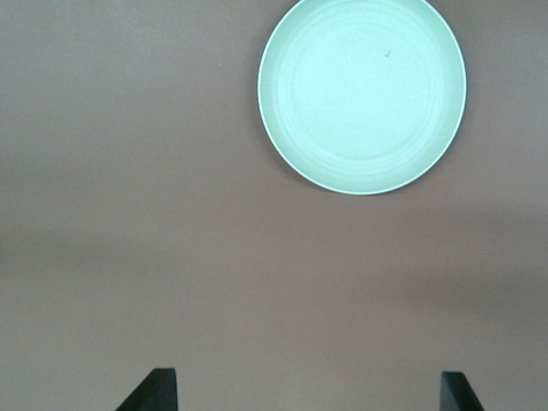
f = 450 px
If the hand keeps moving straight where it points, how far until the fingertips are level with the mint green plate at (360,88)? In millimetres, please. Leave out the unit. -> 362
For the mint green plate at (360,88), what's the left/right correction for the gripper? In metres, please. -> 0.035 to the right
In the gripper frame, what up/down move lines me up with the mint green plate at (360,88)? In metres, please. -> 0.165 up
